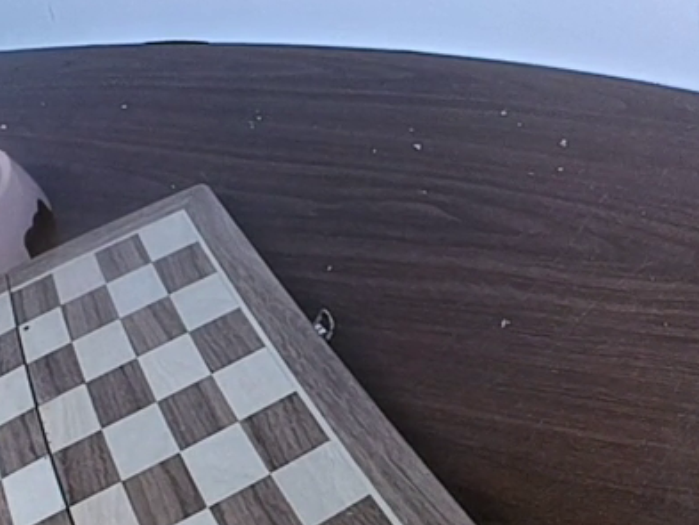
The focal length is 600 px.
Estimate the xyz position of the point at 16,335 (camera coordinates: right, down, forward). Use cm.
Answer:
(-18.7, 4.0, 30.3)

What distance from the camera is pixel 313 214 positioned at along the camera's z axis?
394 mm

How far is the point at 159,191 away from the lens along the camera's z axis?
16.75 inches

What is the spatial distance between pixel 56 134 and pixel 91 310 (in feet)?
0.895

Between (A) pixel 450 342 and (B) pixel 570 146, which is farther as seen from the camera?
(B) pixel 570 146

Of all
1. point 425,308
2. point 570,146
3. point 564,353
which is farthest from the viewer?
point 570,146

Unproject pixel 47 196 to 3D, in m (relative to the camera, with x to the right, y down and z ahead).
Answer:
(-0.239, -0.052, 0.436)

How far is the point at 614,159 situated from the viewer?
1.376 feet

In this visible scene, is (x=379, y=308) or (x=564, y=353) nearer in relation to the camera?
(x=564, y=353)

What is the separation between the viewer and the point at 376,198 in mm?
401

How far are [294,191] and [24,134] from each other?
0.301m

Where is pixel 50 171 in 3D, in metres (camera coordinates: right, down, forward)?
(-0.251, -0.076, 0.461)

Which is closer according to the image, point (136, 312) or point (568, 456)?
point (568, 456)

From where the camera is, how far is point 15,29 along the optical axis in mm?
699

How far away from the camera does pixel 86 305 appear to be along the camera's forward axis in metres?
0.316

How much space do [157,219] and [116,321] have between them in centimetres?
8.2

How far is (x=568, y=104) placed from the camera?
1.563 ft

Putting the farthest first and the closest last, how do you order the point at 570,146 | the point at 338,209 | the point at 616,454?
the point at 570,146, the point at 338,209, the point at 616,454

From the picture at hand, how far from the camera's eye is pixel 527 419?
276 mm

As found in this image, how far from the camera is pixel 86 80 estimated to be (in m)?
0.580

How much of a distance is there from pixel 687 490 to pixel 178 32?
2.153 feet

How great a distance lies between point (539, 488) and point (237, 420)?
13.9 centimetres

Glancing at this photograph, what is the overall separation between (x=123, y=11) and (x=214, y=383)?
0.550m
